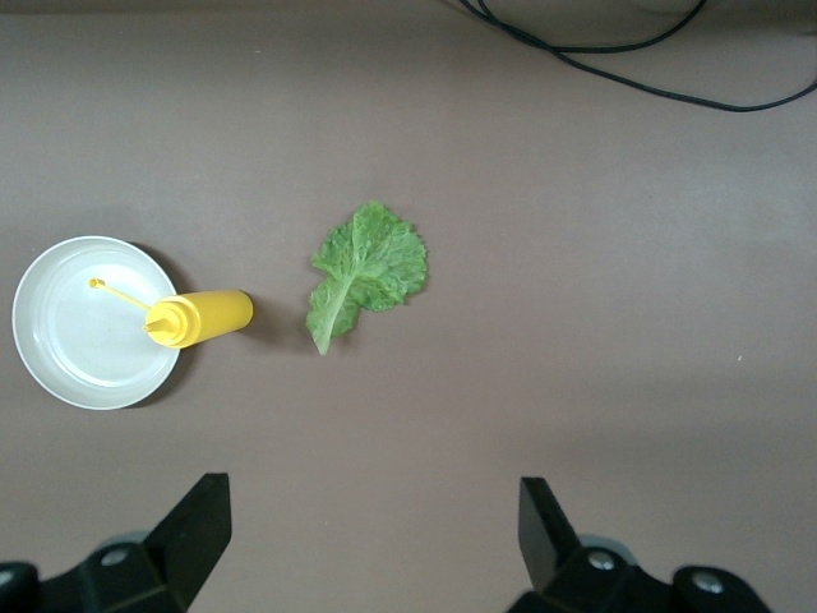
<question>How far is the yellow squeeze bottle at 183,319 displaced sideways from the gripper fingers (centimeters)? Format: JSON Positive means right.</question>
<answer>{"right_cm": -18.5}</answer>
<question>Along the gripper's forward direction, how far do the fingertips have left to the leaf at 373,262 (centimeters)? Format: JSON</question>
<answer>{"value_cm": 39.3}</answer>
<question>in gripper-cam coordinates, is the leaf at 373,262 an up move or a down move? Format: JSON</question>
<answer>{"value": "up"}</answer>
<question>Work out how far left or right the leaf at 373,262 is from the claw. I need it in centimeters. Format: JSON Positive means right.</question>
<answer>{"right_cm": -2.8}</answer>
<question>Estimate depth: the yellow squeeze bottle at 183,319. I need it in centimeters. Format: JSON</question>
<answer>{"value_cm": 42.8}</answer>
